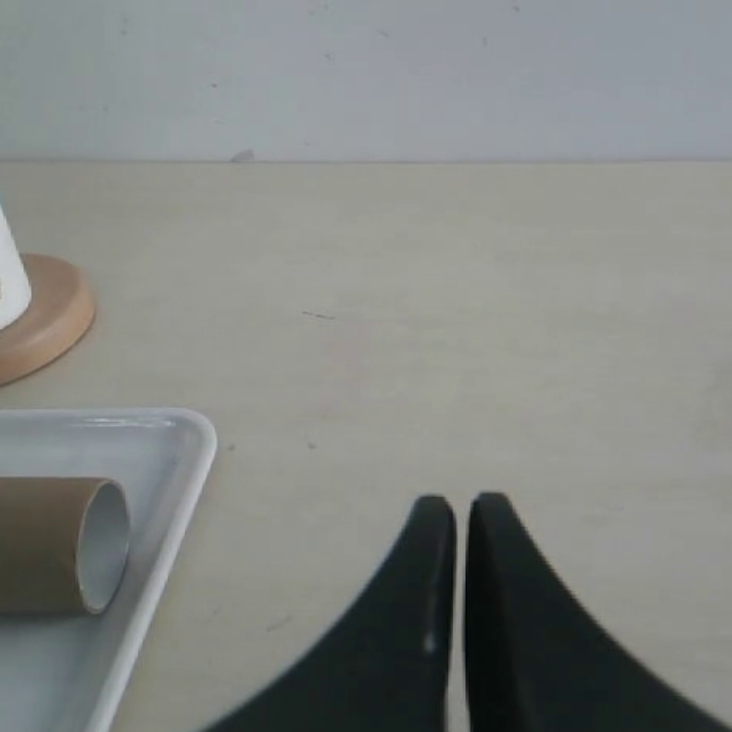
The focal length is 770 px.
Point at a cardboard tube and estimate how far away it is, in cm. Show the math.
Position in the image: (47, 536)
Edge pixels: (49, 478), (49, 613)
Size in the image = 613 − 478 = 135 px
True size ≈ 5.1 cm
Depth = focal length × true size ÷ size in the image = 770 × 5.1 ÷ 135 = 29.1 cm
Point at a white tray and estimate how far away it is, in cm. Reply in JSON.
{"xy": [47, 677], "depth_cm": 28.9}
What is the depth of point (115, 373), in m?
0.439
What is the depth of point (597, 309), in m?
0.484
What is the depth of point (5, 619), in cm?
30.9
